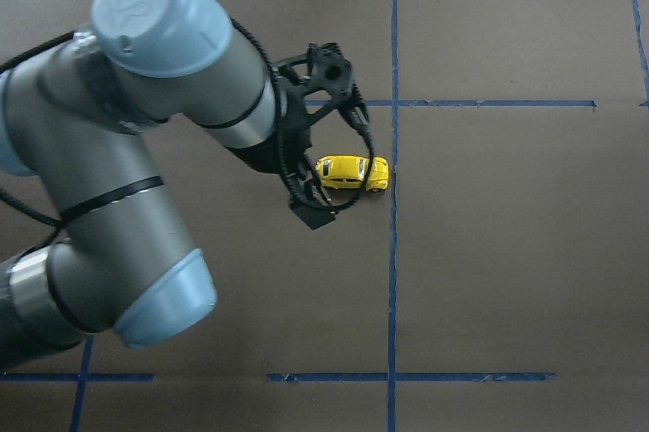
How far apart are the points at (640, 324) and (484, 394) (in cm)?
23.3
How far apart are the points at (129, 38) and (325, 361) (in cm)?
52.3
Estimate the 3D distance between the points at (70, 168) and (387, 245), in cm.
48.0
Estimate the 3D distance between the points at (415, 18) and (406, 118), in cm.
18.4
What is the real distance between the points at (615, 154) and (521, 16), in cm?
27.5
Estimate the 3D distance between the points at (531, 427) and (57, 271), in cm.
57.9
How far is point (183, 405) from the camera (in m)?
0.740
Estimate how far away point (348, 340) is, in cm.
77.1
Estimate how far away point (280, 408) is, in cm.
74.0
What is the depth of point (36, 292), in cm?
40.4
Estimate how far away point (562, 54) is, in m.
0.934
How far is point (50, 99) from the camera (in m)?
0.395
